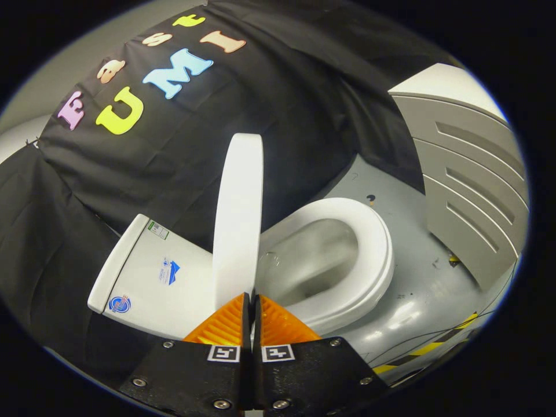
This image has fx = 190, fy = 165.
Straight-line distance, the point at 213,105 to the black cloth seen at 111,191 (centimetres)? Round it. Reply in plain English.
My estimate is 84 centimetres.
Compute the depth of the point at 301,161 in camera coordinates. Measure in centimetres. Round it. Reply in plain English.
Somewhere near 107 centimetres.
